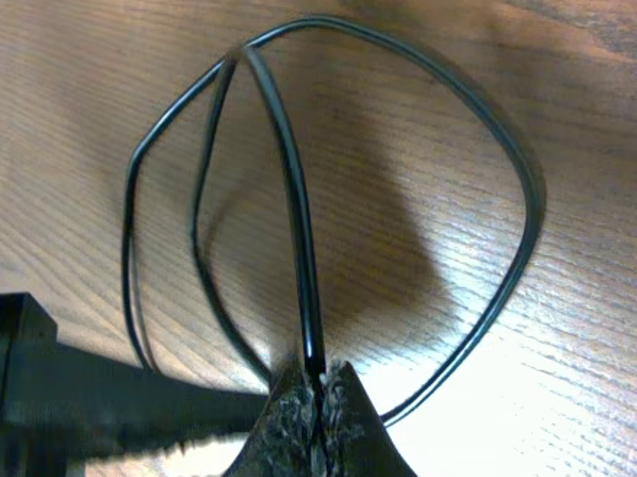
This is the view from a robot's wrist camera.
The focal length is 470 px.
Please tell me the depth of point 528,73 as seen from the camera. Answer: The depth is 153 millimetres.
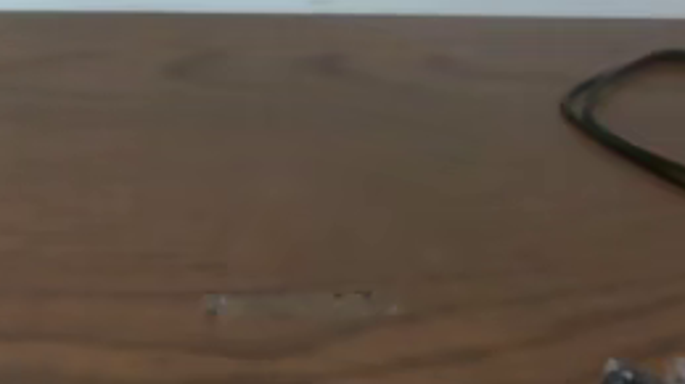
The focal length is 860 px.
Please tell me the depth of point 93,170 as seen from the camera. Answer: The depth is 427 millimetres.
